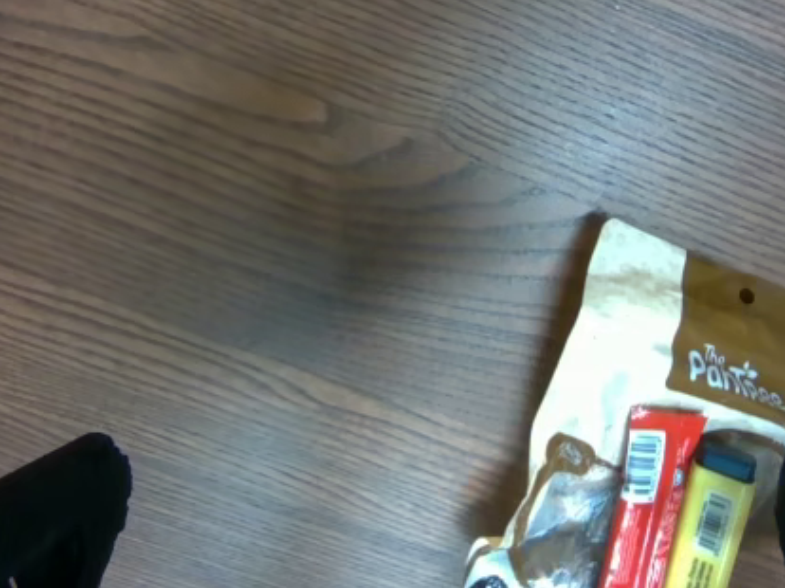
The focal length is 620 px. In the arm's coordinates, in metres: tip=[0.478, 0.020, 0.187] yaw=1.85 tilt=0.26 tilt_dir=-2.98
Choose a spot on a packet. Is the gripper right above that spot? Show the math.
Packet: pixel (696, 338)
Spot straight below the gripper: (426, 243)
Error right in the picture ≈ 0.116 m
Error up in the picture ≈ -0.034 m
Picture right, in the arm's axes = (cos(yaw), sin(yaw)) = (cos(1.85), sin(1.85)) = (-0.276, 0.961)
Picture up, in the arm's axes = (-sin(yaw), cos(yaw)) = (-0.961, -0.276)
Move = error right × picture right + error up × picture up = 0.116 × (-0.276, 0.961) + (-0.034) × (-0.961, -0.276) = (0.001, 0.121) m
Goal = tip + move = (0.478, 0.020) + (0.001, 0.121) = (0.479, 0.141) m
Distance to move = √(0.001² + 0.121²) = 0.121 m
Lined up (within 0.02 m)? 0.121 ≥ 0.02, so no
